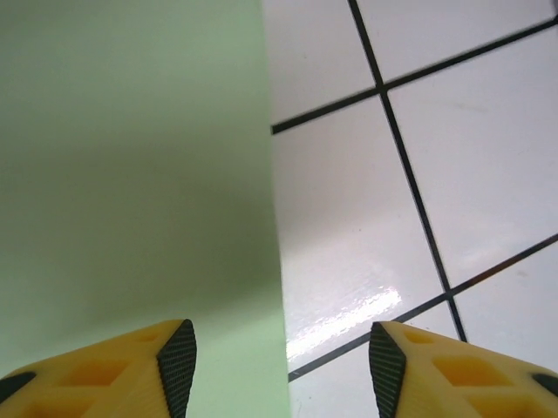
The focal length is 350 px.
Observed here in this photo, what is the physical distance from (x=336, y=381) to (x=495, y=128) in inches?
5.44

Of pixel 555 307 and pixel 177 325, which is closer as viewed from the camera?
pixel 177 325

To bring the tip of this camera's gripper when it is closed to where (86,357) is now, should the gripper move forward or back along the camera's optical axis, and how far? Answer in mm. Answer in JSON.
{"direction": "back", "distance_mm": 24}

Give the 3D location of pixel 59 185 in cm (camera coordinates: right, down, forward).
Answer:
(-7.9, -0.9, 12.4)

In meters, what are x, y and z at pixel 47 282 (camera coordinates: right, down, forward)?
(-0.085, 0.026, 0.126)

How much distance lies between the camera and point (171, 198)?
0.435 feet

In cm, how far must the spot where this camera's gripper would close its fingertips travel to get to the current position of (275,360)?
6.2

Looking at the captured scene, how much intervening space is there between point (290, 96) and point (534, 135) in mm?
122

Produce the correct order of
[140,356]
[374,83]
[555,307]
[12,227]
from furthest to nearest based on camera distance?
1. [555,307]
2. [374,83]
3. [12,227]
4. [140,356]

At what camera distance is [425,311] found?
161 mm

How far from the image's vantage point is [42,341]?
12.8 cm

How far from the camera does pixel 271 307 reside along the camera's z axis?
145 millimetres

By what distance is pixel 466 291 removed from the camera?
6.47 inches

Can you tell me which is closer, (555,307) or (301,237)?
(301,237)

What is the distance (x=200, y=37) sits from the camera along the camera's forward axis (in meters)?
0.129

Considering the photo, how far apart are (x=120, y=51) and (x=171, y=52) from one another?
1.8 centimetres

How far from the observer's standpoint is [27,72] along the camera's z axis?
119 millimetres

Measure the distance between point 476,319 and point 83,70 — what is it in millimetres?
201

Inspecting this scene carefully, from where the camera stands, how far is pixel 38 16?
0.387ft

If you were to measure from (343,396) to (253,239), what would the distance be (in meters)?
0.085

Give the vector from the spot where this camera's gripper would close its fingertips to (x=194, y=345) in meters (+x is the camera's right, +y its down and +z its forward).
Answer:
(-0.024, 0.003, 0.002)

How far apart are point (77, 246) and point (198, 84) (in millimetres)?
76

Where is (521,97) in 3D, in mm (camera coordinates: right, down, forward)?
(116, -54, 161)

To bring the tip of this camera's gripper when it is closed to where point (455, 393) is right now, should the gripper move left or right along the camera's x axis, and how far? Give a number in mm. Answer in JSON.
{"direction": "right", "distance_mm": 28}

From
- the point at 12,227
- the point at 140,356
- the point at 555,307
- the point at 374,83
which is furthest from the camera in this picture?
the point at 555,307

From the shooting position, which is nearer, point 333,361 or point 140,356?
point 140,356

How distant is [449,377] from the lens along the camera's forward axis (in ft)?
0.224
